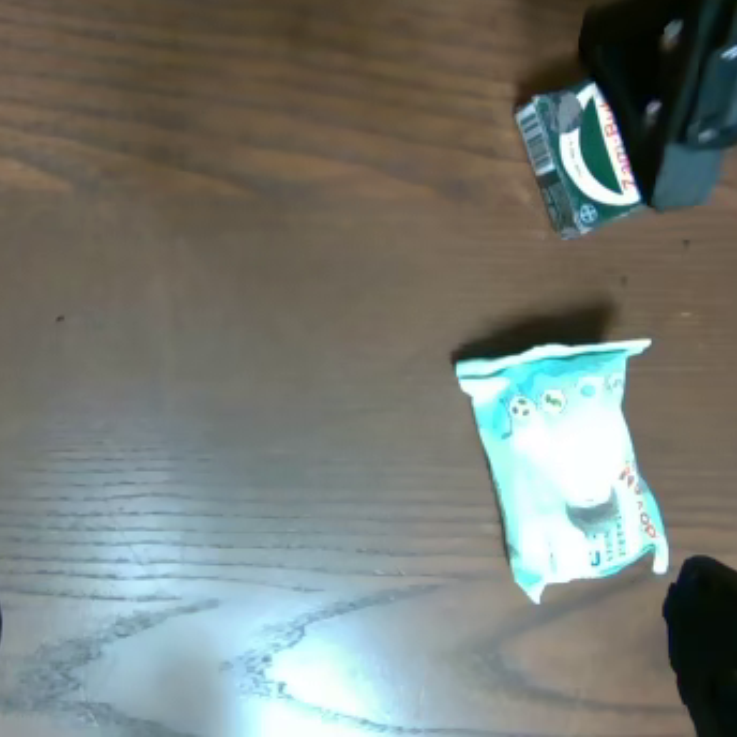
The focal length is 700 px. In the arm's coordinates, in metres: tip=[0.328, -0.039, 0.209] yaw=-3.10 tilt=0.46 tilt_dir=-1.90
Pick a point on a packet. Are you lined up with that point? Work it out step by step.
Packet: at (581, 510)
Where the gripper would land: (236, 415)
Offset right in the picture ≈ 0.156 m
Offset up in the picture ≈ -0.044 m
Picture right, in the arm's axes = (cos(yaw), sin(yaw)) = (cos(-3.10), sin(-3.10)) = (-0.999, -0.042)
Picture up, in the arm's axes = (-sin(yaw), cos(yaw)) = (0.042, -0.999)
Move = offset right * picture right + offset up * picture up = 0.156 * (-0.999, -0.042) + (-0.044) * (0.042, -0.999) = (-0.158, 0.037) m
Goal = tip + move = (0.328, -0.039) + (-0.158, 0.037) = (0.170, -0.002) m
Length of the move = sqrt((-0.158)^2 + 0.037^2) = 0.162 m
Lined up (within 0.02 m)? 0.162 >= 0.02, so no
